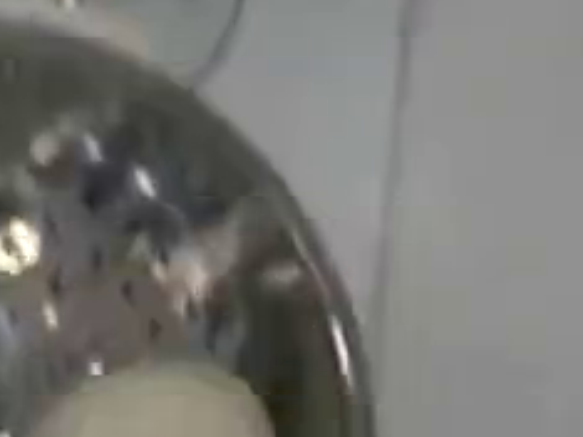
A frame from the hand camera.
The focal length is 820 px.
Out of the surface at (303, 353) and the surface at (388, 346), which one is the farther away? surface at (388, 346)
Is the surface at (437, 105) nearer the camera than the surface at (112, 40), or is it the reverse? surface at (112, 40)
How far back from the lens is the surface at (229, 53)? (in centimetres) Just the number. 63
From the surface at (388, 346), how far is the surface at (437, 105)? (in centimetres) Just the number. 20
